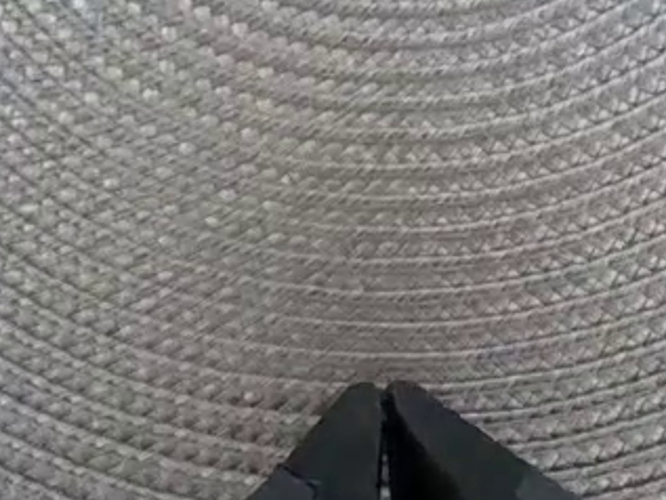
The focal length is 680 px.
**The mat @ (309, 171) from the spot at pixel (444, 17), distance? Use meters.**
It's about 0.033 m.

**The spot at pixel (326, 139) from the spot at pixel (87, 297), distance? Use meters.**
It's about 0.047 m.

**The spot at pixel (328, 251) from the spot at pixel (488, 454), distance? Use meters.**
It's about 0.044 m.

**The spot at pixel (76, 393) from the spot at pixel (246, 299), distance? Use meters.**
It's about 0.032 m.

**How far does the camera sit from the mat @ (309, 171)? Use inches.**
Around 4.4 in.

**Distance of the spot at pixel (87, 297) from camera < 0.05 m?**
No.

